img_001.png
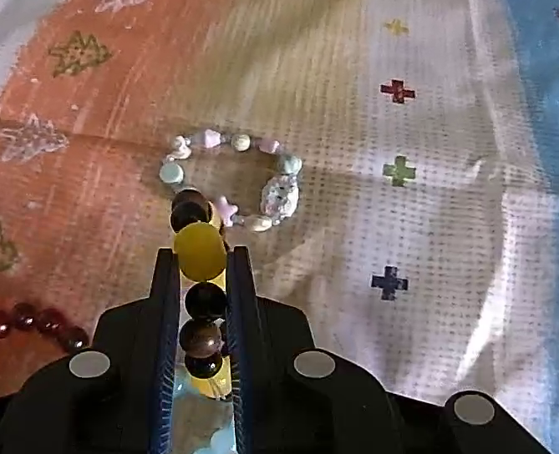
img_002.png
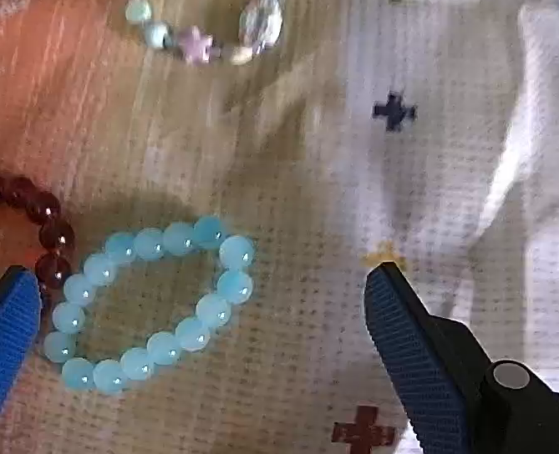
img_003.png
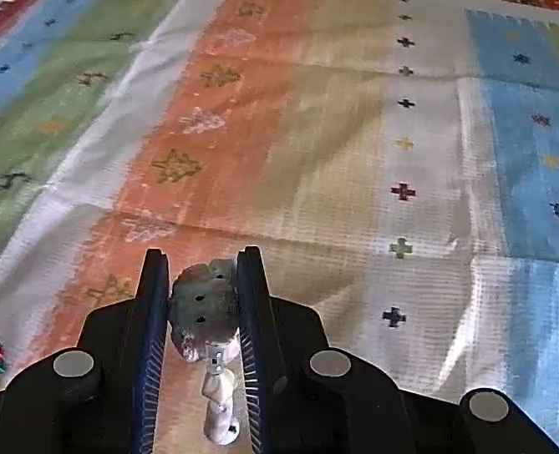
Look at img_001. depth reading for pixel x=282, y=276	22.3 centimeters
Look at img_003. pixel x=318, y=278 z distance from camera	35.9 centimeters
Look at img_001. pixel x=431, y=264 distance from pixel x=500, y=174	6.5 centimeters
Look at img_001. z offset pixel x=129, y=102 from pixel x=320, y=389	19.1 centimeters
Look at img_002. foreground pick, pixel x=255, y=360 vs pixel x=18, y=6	Pixel x=255, y=360
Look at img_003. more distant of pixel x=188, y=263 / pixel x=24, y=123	Pixel x=24, y=123
